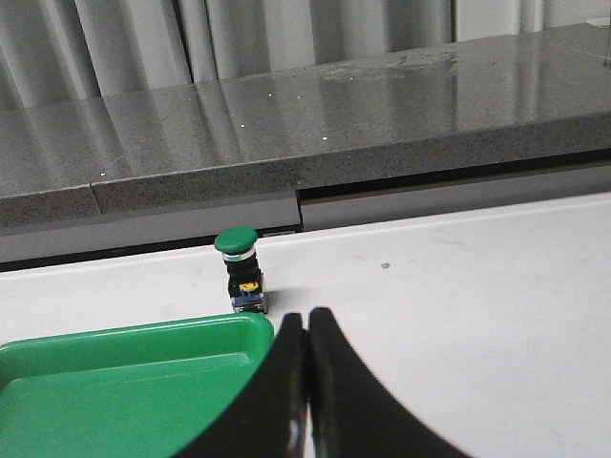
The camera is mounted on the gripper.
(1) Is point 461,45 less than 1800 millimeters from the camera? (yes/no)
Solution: yes
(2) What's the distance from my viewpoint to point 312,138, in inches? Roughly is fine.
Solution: 22
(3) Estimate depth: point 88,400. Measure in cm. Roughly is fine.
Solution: 37
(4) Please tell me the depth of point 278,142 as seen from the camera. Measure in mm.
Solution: 573
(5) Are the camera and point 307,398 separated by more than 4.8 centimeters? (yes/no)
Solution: yes
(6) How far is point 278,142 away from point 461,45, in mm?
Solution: 635
